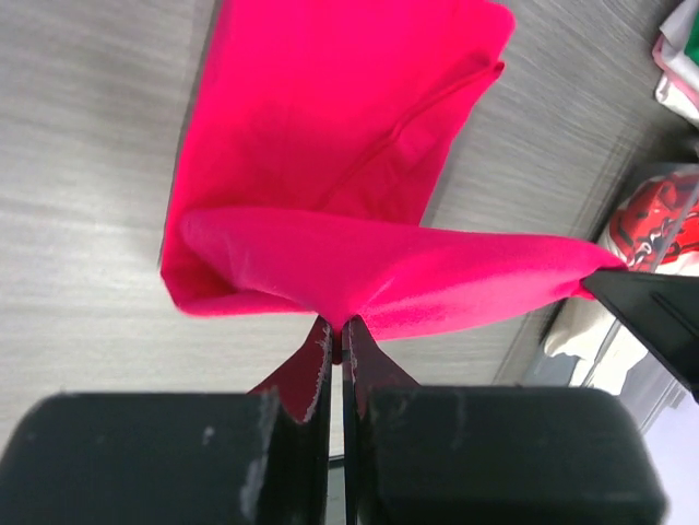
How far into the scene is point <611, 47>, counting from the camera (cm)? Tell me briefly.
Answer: 41.0 cm from the camera.
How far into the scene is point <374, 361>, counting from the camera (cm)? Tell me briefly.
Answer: It's roughly 9.5 cm from the lens.
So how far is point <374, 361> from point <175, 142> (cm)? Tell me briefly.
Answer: That's roughly 22.0 cm.
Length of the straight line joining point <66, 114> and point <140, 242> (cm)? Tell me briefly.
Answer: About 8.2 cm, straight-line.
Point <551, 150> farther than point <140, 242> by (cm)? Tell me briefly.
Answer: Around 15.5 cm, I think.
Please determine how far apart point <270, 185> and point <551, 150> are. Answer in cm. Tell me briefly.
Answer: About 29.6 cm, straight-line.
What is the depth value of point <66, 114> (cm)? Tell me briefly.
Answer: That's 22.7 cm.
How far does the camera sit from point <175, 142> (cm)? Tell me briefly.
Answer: 25.9 cm from the camera.
